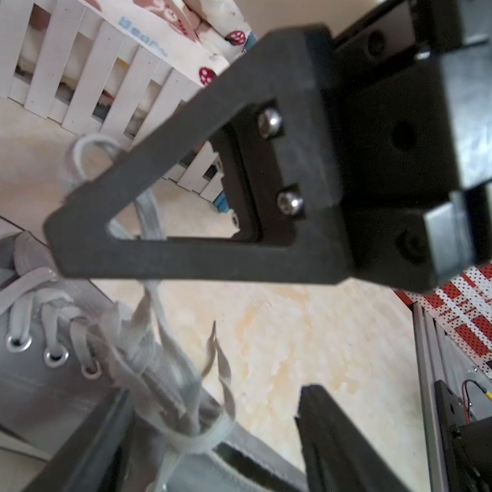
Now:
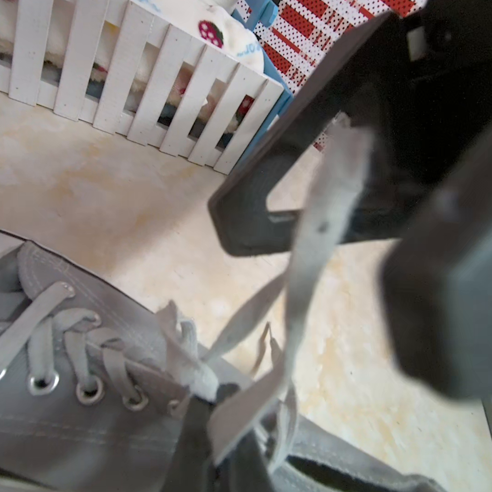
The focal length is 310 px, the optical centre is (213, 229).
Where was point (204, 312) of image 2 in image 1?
[171, 319]
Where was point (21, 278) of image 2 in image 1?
[15, 258]
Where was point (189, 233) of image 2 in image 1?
hidden
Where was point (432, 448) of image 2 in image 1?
hidden
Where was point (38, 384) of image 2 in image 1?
[14, 343]
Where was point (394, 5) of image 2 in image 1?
hidden
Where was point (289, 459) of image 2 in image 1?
[218, 447]
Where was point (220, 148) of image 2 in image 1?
[207, 177]
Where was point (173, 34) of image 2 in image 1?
[174, 76]
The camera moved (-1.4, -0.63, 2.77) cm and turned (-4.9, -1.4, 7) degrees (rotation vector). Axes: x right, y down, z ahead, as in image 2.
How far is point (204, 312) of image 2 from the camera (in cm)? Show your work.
Same point in image 1: (171, 319)
Lens distortion: small, but non-square pixels can throw off triangulation
Depth by eye ≈ 20.9 cm
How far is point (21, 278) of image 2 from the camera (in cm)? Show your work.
Same point in image 1: (15, 258)
Lens distortion: small
Without the rotation = (15, 258) rotated by (4.9, 1.4, -7) degrees = (30, 254)
Shift in y = 254 − 278 = -24 px
Pixels from centre = 254 − 229 = 25 px
Depth = (focal length × move down − pixels from centre × move ahead) / shift = (310 × (-0.63) − 25 × 2.77) / (-24) = (-195.3 − 69.25) / (-24) = -264.55 / (-24) = 11.0 cm
